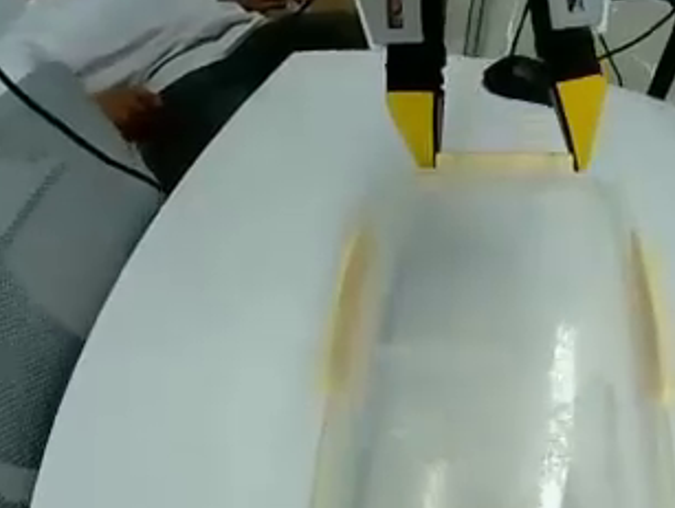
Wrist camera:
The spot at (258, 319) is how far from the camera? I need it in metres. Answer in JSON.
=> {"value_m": 0.278}
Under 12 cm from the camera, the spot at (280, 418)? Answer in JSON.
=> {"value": false}
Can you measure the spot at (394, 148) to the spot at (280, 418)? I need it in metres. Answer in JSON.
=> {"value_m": 0.240}
